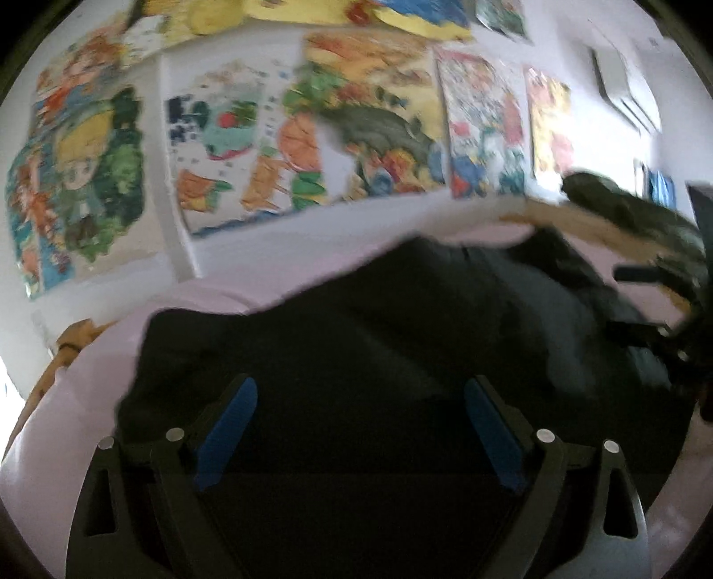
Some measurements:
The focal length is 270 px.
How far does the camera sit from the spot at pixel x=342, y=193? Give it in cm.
47.9
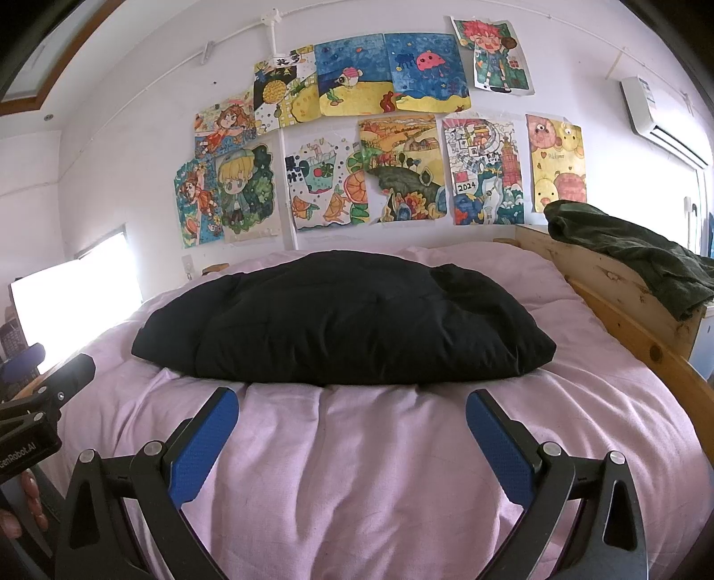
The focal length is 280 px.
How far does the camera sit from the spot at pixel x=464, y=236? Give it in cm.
85.2
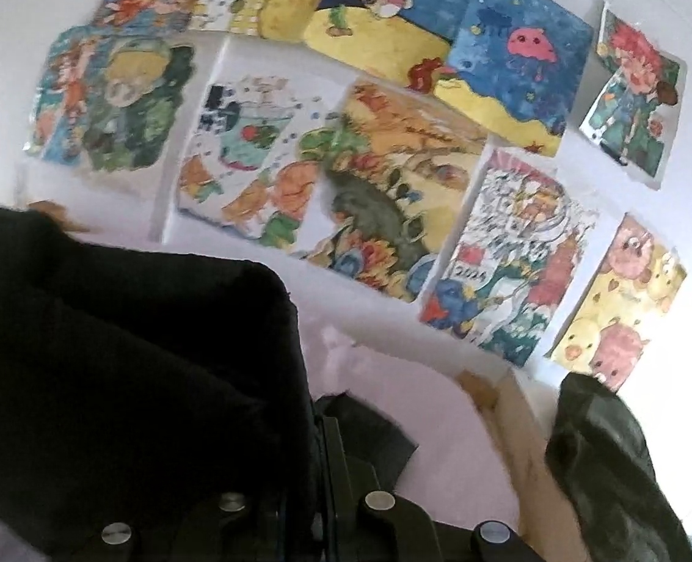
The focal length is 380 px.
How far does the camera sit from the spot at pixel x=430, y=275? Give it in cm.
70.4
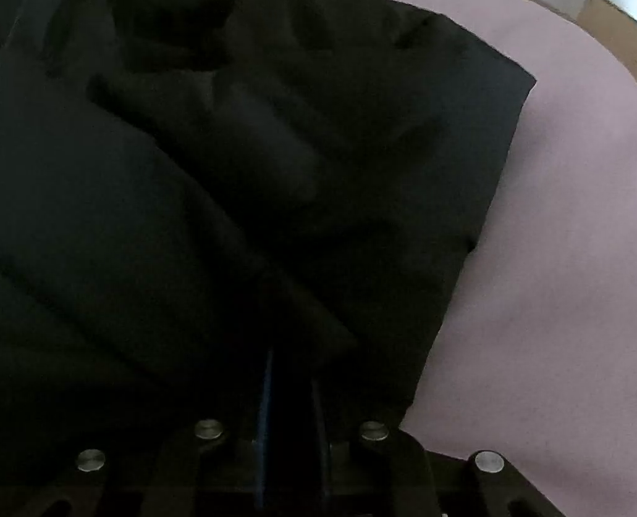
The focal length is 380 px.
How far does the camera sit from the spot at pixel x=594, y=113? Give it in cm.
12.9
